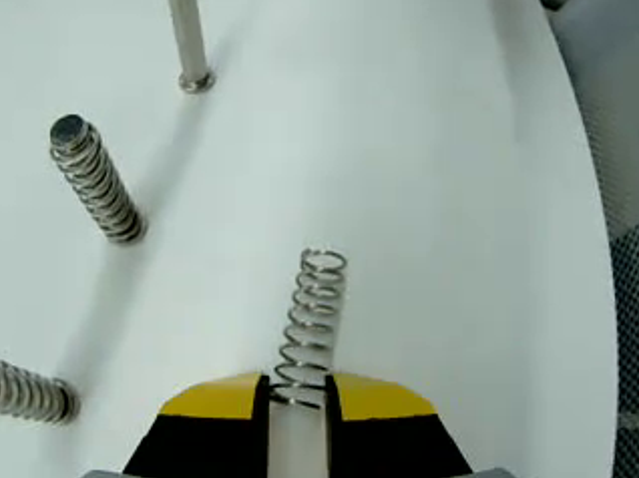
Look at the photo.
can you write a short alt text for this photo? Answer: a black and yellow gripper reaches over a white table with metal coils and rods on it.
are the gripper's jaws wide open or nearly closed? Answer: nearly closed, with a narrow gap
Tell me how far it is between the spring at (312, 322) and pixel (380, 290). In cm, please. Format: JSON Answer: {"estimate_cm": 2.7}
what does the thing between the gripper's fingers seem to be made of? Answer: it looks like it's made of shiny metal wire.
